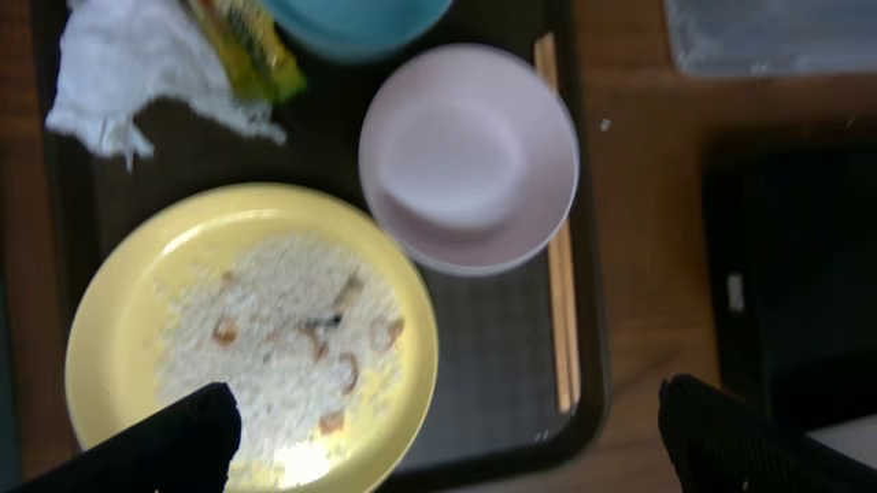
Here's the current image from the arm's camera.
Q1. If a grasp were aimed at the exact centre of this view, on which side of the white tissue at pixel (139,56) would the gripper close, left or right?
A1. Right

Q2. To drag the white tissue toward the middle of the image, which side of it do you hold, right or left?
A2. Right

